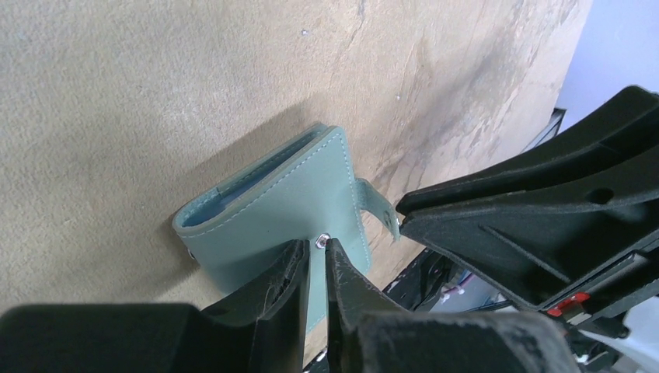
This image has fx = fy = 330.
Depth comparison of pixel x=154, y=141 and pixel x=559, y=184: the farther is pixel x=559, y=184.
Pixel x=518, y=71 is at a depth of 323 mm.
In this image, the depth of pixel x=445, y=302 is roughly 446 mm.
